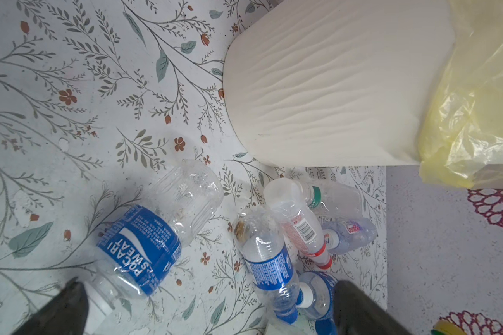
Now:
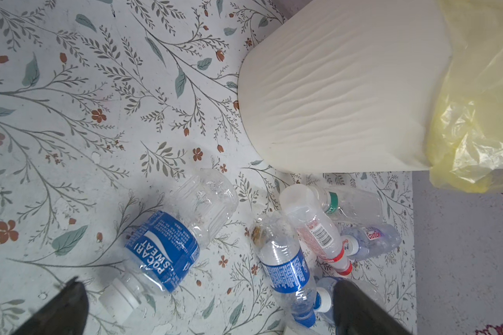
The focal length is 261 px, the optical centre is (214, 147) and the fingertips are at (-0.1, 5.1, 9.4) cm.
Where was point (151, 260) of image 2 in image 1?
[127, 261]
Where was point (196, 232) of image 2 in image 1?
[177, 228]
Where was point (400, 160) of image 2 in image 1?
[390, 153]
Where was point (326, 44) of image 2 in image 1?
[320, 29]
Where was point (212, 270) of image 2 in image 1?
[194, 268]
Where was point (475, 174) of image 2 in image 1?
[469, 169]
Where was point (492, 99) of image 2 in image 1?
[493, 91]
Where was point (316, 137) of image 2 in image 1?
[305, 129]
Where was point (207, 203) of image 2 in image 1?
[189, 197]
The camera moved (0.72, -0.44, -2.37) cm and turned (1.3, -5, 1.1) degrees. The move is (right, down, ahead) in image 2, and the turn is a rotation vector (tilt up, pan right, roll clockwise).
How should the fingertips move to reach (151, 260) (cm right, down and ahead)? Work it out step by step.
Match in image 1: (127, 261)
Lens distortion: small
Corrected for the turn = (127, 261) rotated by (-1.3, 5, -1.1) degrees = (153, 267)
Shift in y = 267 - 260 = 7 px, too small to triangulate
Estimated depth ~ 23.2 cm
Right of the camera ~ -5.5 cm
Down from the camera ~ 9.4 cm
Offset = (right, down, depth) - fingertips = (-5.5, 9.4, 23.2) - (-0.1, 5.1, 9.4) = (-5.4, 4.3, 13.8) cm
Between the fingers? no
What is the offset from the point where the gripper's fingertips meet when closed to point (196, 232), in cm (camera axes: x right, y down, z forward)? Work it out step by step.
Match in image 1: (177, 228)
Lens distortion: small
Corrected for the turn = (177, 228) rotated by (-1.3, 5, -1.1) degrees = (201, 234)
Shift in x = 201 - 196 = 5 px, too small to triangulate
Estimated depth ~ 29.8 cm
Right of the camera ~ -2.1 cm
Down from the camera ~ 9.1 cm
Offset = (right, down, depth) - fingertips = (-2.1, 9.1, 29.8) - (-0.1, 5.1, 9.4) = (-2.0, 4.0, 20.4) cm
Between the fingers? no
